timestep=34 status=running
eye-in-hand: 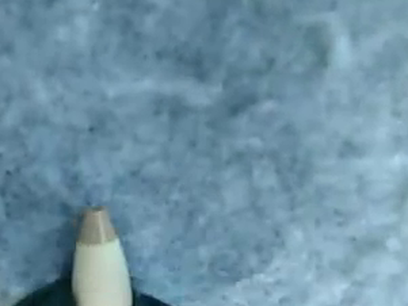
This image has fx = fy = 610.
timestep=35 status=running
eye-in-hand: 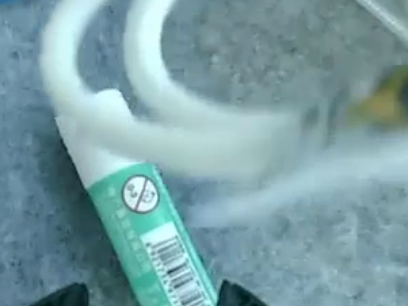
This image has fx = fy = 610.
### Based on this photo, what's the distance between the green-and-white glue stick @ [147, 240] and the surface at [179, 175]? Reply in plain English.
Somewhere around 3.0 centimeters.

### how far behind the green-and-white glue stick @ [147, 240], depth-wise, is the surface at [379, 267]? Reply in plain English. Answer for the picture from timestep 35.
Just about 3.5 centimeters.

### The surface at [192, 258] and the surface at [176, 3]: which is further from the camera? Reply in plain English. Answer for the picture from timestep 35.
the surface at [176, 3]

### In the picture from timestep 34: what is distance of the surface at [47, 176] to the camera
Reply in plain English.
10.8 centimeters.

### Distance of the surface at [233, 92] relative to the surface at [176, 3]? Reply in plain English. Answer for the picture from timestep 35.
It's about 3.3 centimeters.

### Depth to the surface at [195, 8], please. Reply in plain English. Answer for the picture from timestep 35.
About 19.4 centimeters from the camera.

